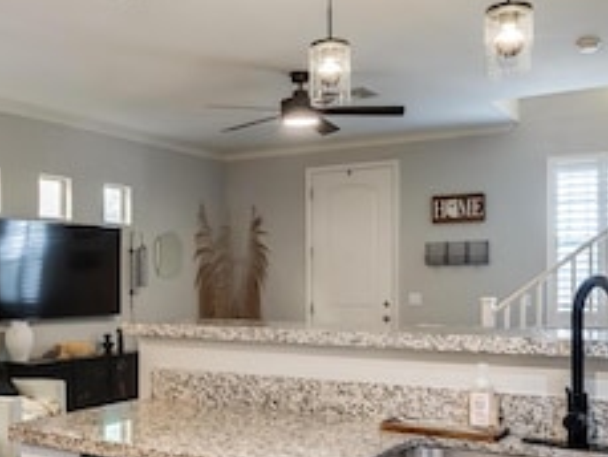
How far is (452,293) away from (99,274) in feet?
11.3

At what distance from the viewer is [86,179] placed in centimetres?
685

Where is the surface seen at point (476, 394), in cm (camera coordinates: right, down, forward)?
(43, 43, 197)

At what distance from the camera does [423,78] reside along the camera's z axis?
5.82 meters

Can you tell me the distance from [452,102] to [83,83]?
303 cm

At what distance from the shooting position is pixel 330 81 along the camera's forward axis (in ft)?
11.0

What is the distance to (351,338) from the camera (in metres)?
2.18

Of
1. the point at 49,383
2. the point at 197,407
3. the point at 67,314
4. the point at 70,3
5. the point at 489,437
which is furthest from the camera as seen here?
the point at 67,314

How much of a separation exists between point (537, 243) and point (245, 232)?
3158mm

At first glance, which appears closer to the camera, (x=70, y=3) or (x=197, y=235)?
(x=70, y=3)

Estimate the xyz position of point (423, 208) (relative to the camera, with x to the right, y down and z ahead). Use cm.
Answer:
(115, -18, 787)

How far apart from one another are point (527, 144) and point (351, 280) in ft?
7.18

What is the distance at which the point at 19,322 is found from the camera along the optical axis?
18.8 ft

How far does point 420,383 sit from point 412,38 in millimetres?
3216

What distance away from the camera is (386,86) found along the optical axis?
237 inches

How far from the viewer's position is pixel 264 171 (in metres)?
8.71

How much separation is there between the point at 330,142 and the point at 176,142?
1.64 meters

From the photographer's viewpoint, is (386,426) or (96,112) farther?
(96,112)

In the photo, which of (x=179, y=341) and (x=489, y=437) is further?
(x=179, y=341)

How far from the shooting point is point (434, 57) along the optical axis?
5.31 metres

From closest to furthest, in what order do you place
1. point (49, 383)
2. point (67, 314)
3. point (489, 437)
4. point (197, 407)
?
point (489, 437) < point (197, 407) < point (49, 383) < point (67, 314)

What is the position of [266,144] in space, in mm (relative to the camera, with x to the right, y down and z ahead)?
(-452, -896, 8387)

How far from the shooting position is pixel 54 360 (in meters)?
5.83
